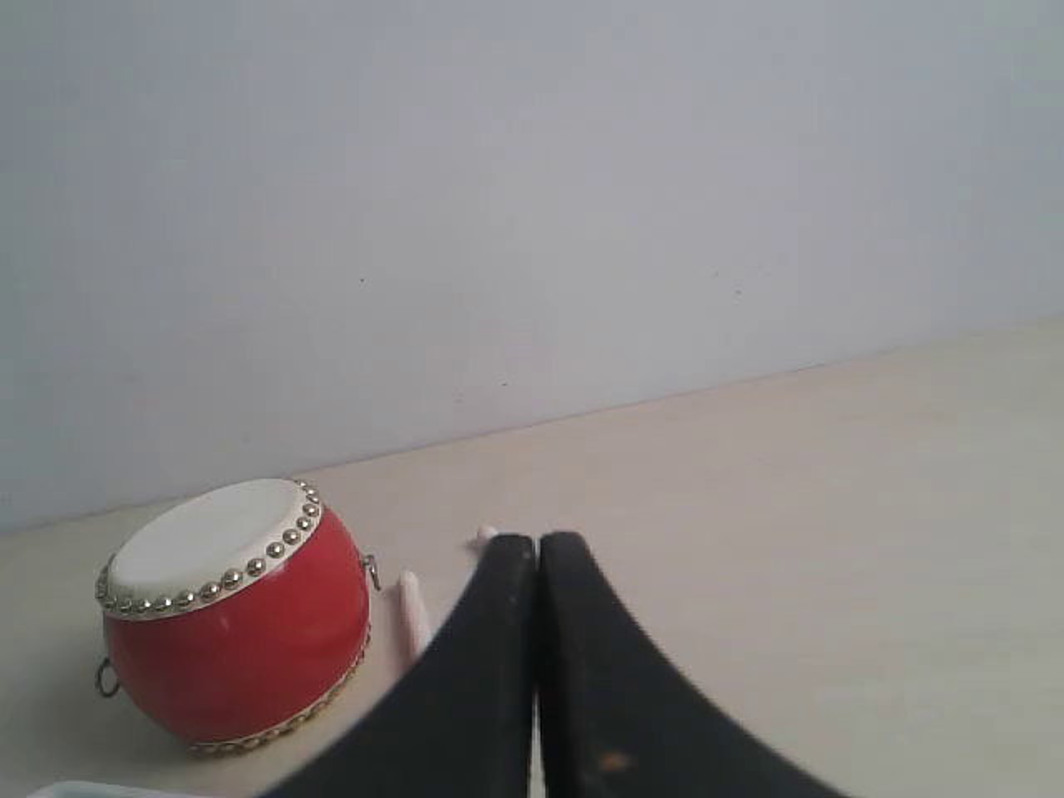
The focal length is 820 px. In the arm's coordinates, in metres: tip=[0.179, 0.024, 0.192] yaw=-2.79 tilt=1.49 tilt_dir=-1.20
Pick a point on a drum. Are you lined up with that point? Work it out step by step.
Drum: at (235, 624)
Spot straight below the gripper: below the image
Gap right in the image ≈ -0.193 m
Gap up in the image ≈ 0.225 m
Image right, in the arm's axes = (cos(yaw), sin(yaw)) = (cos(-2.79), sin(-2.79)) = (-0.939, -0.344)
Image up, in the arm's axes = (-sin(yaw), cos(yaw)) = (0.344, -0.939)
Move = gap right × image right + gap up × image up = -0.193 × (-0.939, -0.344) + 0.225 × (0.344, -0.939) = (0.259, -0.145) m
Target = tip + move = (0.179, 0.024) + (0.259, -0.145) = (0.438, -0.121) m
Distance to move = √(0.259² + (-0.145)²) = 0.297 m
Lined up (within 0.02 m)? 0.297 ≥ 0.02, so no
